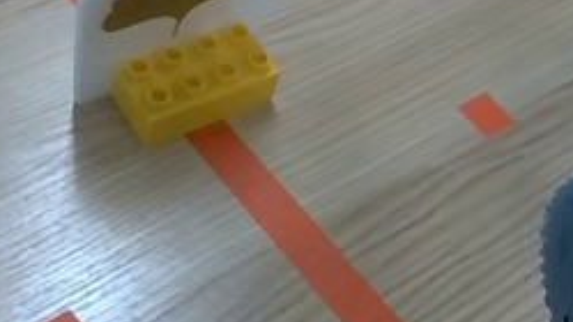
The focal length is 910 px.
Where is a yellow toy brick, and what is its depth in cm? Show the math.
Pixel: (189, 86)
Edges: (122, 109), (270, 57)
Span in pixels = sqrt((270 - 122)**2 + (109 - 57)**2) = 157 px
Physical span ~ 6.8 cm
Distance from the camera = focal length * physical span / span in pixels = 910 * 6.8 / 157 = 39.4 cm
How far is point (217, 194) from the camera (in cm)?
36.6
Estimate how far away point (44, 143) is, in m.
0.374
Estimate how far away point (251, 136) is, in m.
0.386
